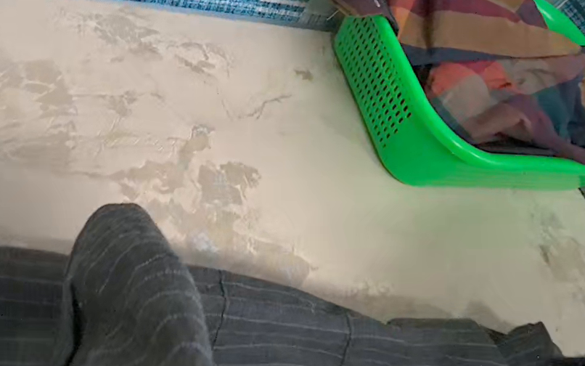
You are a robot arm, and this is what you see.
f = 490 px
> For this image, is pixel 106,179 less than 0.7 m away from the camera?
Yes
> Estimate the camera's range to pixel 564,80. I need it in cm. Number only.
49.9
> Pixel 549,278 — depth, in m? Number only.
0.567
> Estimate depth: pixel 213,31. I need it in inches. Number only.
19.5
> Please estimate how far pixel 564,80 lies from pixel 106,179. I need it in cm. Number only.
42.7
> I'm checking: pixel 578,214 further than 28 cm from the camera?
Yes
